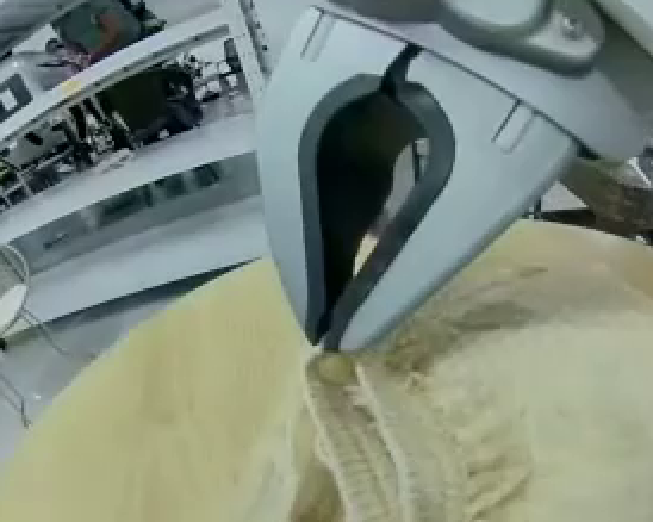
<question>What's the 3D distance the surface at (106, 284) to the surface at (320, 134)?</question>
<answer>1.84 metres</answer>
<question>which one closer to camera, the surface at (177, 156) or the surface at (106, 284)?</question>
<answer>The surface at (177, 156)</answer>
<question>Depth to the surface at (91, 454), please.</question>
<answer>0.16 metres</answer>
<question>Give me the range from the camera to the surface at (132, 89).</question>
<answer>1.71 metres</answer>
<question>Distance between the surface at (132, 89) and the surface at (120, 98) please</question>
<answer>0.08 metres</answer>
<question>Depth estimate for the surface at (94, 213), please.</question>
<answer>2.16 metres</answer>
